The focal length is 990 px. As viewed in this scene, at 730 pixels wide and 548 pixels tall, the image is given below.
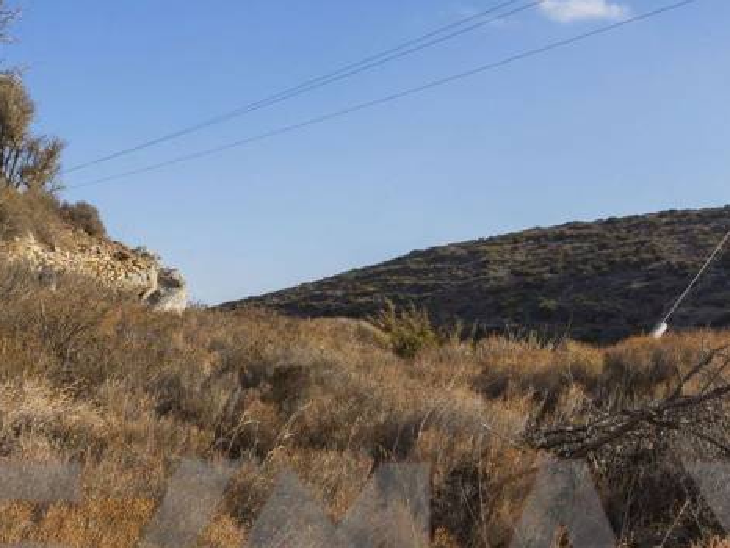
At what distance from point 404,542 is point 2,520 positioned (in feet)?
8.74

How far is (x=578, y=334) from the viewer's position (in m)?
26.5

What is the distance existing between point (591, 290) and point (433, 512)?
2610 cm

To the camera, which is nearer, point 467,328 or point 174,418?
point 174,418

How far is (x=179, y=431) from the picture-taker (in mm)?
7821

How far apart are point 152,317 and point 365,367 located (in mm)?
3257

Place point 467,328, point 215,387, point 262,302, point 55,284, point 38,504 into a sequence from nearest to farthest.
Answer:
1. point 38,504
2. point 215,387
3. point 55,284
4. point 467,328
5. point 262,302

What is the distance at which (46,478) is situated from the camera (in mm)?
5926

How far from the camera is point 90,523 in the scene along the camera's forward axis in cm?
518

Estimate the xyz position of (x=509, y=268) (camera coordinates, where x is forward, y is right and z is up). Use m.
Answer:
(38.76, 5.55, 0.16)

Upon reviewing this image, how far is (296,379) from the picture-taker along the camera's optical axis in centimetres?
1040

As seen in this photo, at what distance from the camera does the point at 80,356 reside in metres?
9.14

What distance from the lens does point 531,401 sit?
11056 millimetres

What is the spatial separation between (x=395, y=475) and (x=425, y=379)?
3.78 metres

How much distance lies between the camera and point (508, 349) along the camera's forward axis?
570 inches

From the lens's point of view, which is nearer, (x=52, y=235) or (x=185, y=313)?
(x=185, y=313)

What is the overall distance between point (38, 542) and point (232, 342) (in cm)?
735

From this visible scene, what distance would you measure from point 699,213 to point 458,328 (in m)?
34.9

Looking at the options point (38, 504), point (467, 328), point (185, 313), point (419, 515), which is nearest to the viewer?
point (38, 504)

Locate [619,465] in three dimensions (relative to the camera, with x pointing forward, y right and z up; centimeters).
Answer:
(817, 207, -158)

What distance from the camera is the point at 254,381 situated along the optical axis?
10.7 meters

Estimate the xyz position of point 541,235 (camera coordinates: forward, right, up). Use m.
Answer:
(47.62, 8.27, 1.75)
